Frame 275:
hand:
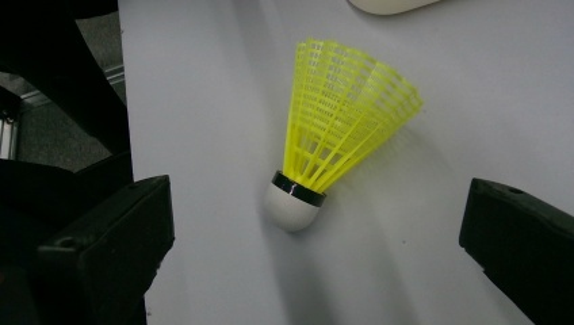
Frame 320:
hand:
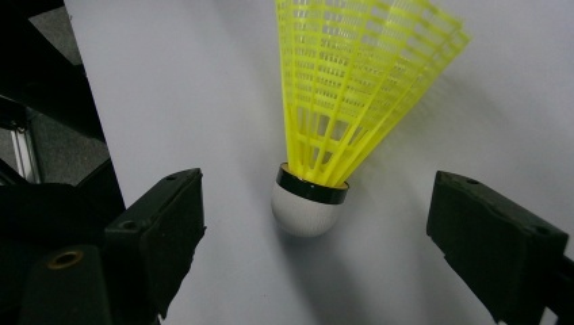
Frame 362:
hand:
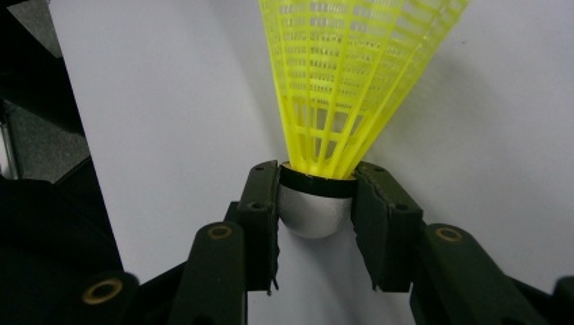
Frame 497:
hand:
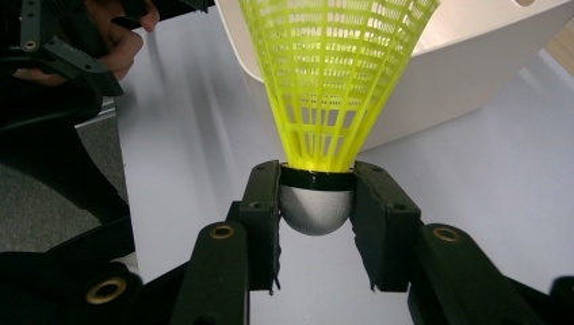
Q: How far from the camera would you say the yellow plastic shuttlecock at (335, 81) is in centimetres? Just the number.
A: 7.0
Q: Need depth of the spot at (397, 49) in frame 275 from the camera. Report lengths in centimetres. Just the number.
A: 18.1
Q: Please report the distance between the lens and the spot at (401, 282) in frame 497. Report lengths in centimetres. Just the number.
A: 7.4
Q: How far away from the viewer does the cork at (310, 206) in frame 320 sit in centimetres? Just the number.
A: 10.0
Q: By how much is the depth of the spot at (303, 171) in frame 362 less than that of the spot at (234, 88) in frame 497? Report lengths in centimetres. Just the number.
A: 27.3
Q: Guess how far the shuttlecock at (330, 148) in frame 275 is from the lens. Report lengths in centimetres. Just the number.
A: 12.4
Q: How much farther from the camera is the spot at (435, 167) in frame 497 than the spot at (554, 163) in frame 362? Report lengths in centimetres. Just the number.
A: 19.5
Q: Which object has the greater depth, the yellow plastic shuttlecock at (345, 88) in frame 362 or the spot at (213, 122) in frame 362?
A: spot at (213, 122) in frame 362
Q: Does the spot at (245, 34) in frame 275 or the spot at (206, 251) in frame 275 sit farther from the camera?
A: spot at (245, 34) in frame 275
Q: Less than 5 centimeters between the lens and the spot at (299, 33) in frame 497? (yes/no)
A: no
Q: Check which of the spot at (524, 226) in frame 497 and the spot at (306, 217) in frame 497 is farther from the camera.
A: spot at (524, 226) in frame 497
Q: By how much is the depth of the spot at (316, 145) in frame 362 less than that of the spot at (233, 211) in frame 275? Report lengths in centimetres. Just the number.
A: 7.7
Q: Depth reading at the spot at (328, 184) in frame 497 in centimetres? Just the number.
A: 8.1
